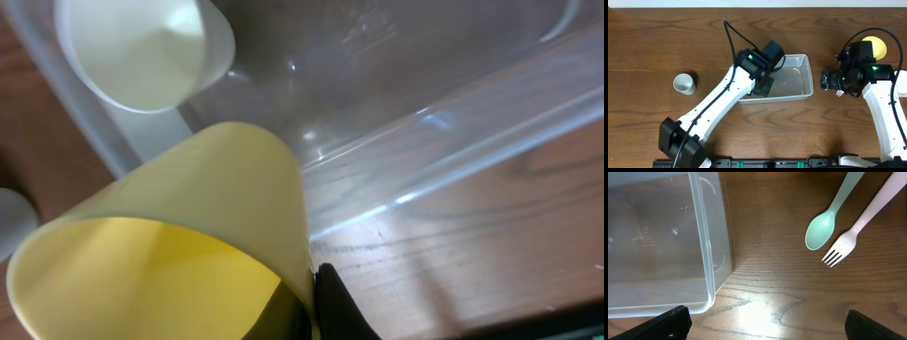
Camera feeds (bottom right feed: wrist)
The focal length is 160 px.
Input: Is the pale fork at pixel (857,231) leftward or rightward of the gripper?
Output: Right, that's it.
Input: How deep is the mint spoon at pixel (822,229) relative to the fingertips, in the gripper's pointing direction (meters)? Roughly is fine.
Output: The mint spoon at pixel (822,229): 0.15m.
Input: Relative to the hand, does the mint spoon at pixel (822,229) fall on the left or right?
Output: Right.
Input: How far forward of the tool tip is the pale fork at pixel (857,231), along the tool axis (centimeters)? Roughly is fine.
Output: I'd say 15cm.
